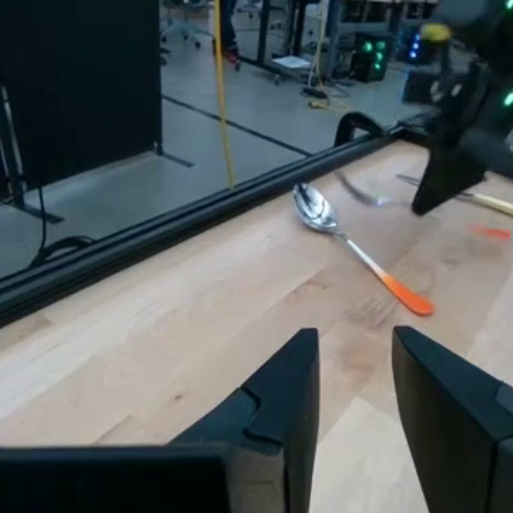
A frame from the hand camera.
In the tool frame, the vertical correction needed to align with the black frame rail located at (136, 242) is 2.5 inches down.
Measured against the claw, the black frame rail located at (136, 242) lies left.
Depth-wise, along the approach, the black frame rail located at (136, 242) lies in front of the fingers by 10.9 inches.
